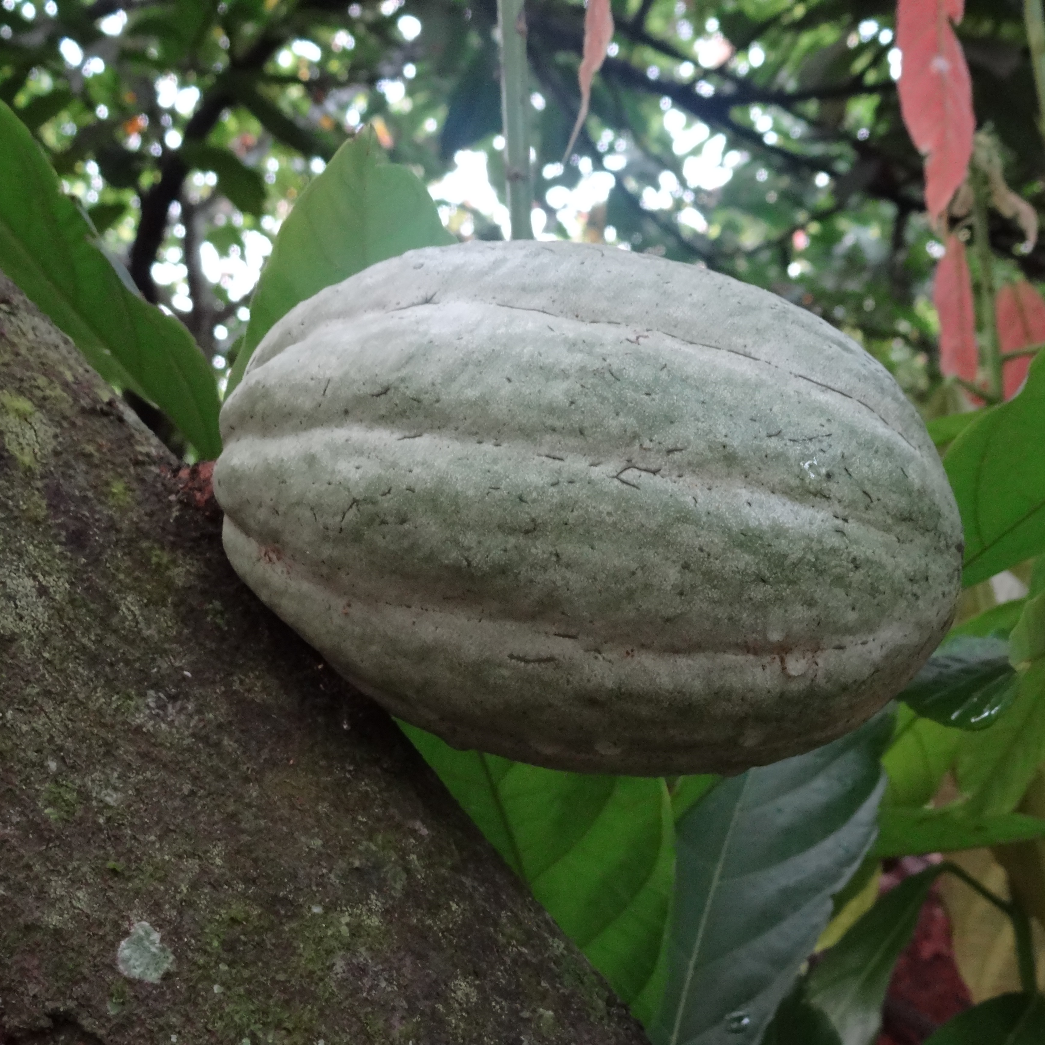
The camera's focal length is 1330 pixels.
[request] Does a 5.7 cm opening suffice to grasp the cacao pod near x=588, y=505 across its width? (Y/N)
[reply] N.
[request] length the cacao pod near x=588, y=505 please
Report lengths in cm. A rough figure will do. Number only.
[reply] 16
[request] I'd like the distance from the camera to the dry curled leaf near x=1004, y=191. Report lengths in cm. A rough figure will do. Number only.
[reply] 52
